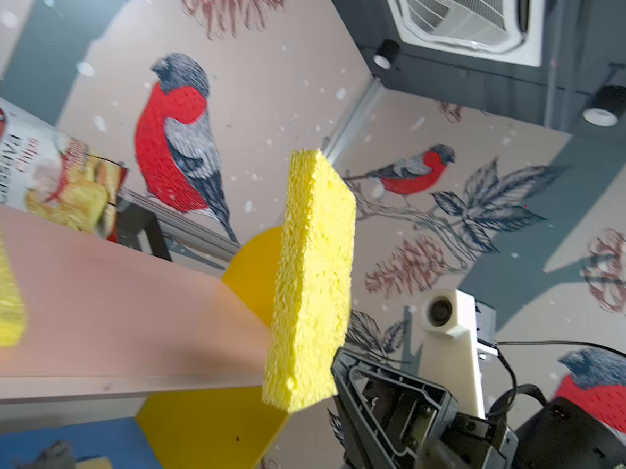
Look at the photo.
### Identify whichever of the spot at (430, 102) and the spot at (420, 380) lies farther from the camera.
the spot at (430, 102)

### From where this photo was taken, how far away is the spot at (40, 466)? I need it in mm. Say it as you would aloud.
sixty-eight millimetres

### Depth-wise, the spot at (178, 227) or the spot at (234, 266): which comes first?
the spot at (234, 266)

